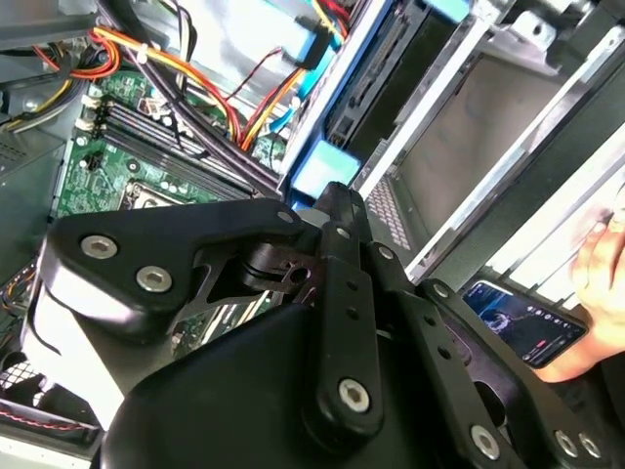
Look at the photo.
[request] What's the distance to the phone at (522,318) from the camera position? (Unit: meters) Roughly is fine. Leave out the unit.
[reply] 0.42
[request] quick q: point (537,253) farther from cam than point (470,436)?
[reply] yes
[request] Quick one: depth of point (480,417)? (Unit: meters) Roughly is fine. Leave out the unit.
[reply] 0.07
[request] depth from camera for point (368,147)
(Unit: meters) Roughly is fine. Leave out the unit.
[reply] 0.18
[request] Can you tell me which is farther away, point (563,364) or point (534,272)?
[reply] point (563,364)
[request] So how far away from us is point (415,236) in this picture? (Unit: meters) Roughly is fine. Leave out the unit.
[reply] 0.24
